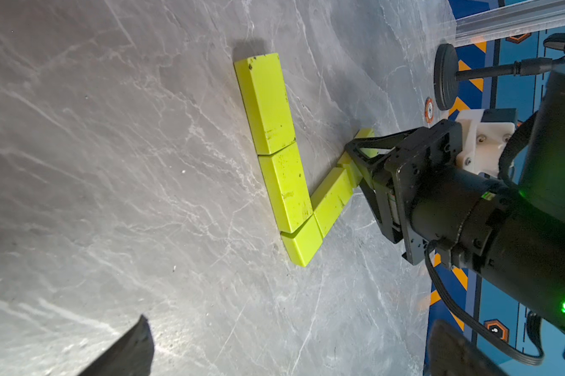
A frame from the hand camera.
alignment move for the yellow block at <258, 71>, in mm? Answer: left 22 mm, then up 61 mm
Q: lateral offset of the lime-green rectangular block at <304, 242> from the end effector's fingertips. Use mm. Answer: right 9 mm
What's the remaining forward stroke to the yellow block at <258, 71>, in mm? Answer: approximately 131 mm
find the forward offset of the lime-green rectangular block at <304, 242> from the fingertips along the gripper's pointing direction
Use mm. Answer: approximately 121 mm
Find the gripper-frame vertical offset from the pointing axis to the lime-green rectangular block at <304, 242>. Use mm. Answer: down 61 mm
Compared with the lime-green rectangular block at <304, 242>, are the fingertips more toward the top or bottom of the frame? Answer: bottom
